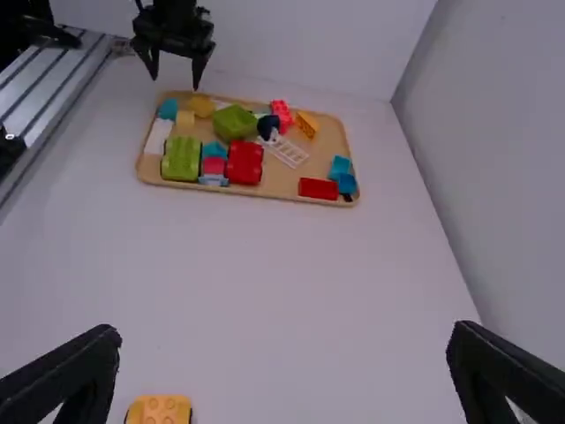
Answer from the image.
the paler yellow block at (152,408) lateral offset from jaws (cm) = left 12.6
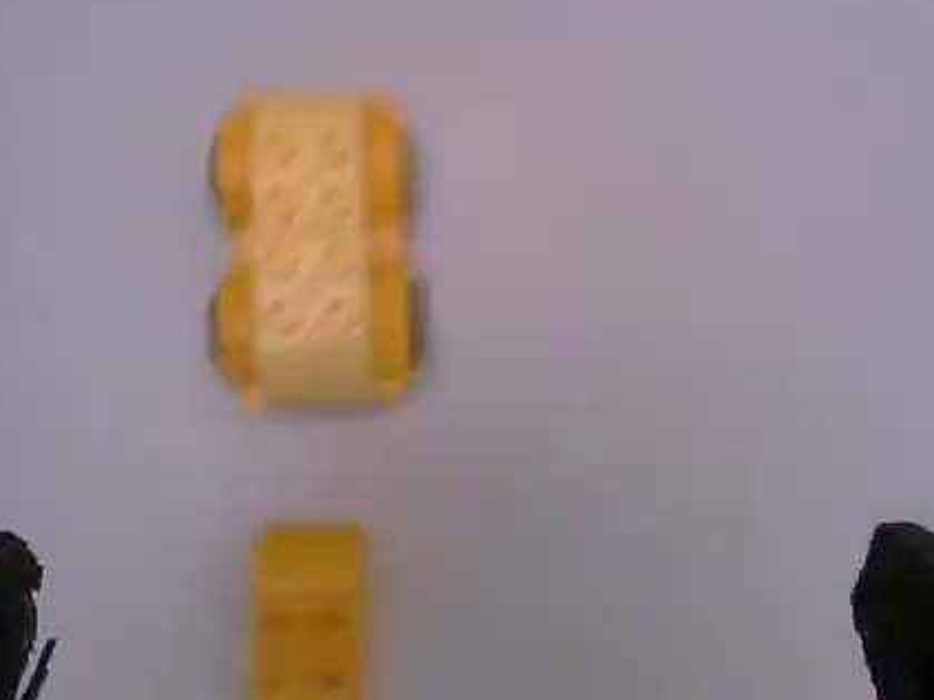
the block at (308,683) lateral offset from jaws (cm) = left 3.8
